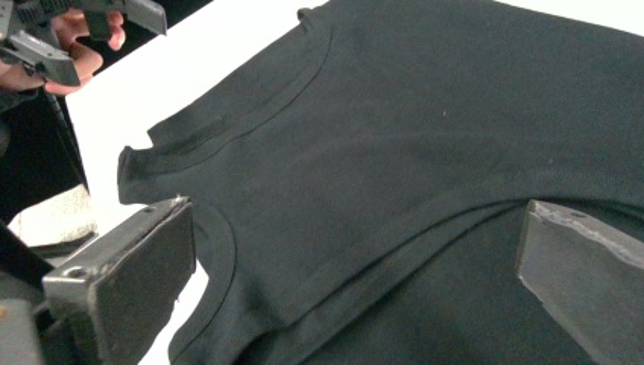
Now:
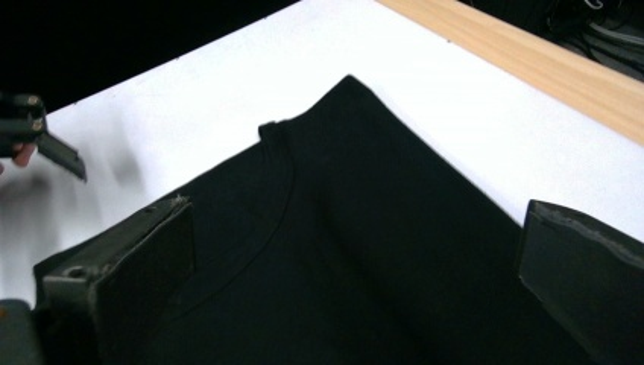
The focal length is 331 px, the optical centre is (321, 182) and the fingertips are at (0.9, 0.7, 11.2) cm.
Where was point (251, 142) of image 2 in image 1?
[293, 25]
